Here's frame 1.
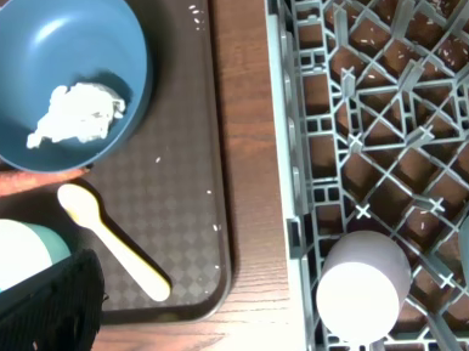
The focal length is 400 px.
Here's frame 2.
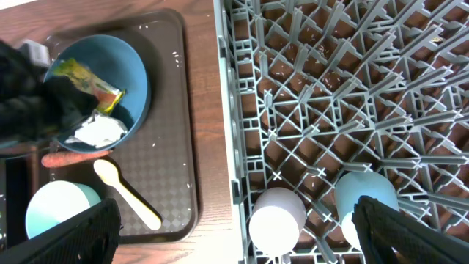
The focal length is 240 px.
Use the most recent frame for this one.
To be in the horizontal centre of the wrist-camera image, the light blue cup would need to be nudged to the right.
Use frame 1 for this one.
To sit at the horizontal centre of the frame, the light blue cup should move right.
